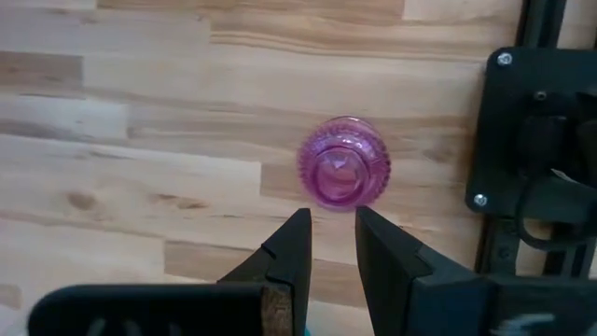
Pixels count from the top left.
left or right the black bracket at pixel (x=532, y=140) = right
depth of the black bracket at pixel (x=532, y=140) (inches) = 7.8
